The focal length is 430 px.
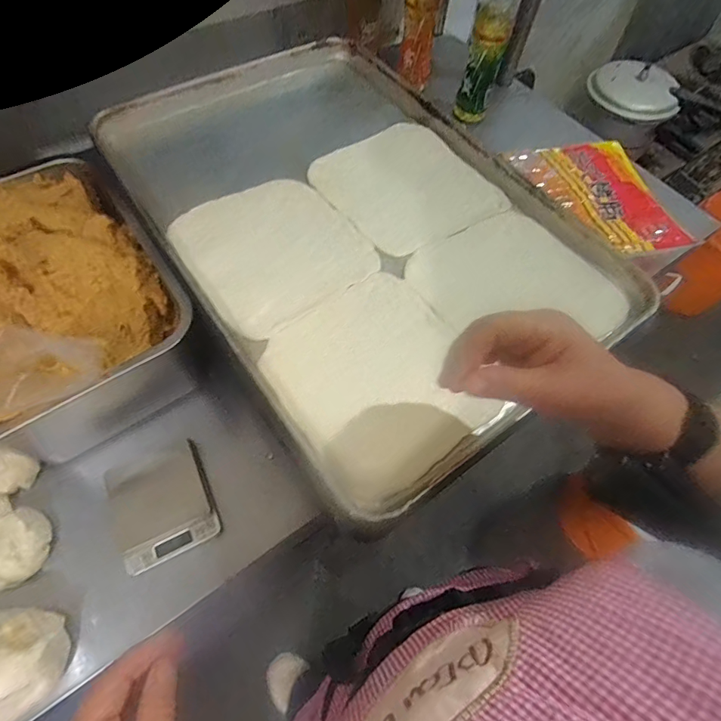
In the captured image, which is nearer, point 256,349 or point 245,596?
point 256,349

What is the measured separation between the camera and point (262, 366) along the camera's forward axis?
410mm

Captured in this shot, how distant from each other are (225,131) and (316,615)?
1.177 metres

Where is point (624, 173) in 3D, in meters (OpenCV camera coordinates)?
(0.469, -0.332, 0.761)

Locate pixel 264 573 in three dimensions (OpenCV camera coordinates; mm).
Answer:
(-263, 581, 1172)

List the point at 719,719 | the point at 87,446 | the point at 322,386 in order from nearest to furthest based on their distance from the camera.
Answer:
the point at 719,719, the point at 322,386, the point at 87,446

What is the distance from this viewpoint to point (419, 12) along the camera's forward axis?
2.547 feet

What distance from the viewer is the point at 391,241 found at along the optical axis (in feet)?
1.627

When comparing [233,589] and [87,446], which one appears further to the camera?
[233,589]

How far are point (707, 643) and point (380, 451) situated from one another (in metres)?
0.240

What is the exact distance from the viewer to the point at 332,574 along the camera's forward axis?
48.49 inches

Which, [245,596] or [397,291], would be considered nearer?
[397,291]

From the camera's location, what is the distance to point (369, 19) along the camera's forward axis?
803 millimetres

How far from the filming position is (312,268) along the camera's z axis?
0.472 metres

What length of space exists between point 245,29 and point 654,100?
1206 millimetres

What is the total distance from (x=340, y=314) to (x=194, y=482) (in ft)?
0.882

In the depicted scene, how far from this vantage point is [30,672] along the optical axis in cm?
39.5

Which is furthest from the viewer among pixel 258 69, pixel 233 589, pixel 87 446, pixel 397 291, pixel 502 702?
pixel 233 589

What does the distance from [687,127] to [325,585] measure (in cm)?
182.6

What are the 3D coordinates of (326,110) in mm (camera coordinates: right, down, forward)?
(-49, -359, 617)

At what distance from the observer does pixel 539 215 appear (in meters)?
0.520

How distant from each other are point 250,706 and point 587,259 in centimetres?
121.5

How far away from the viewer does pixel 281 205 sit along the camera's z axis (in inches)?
20.12
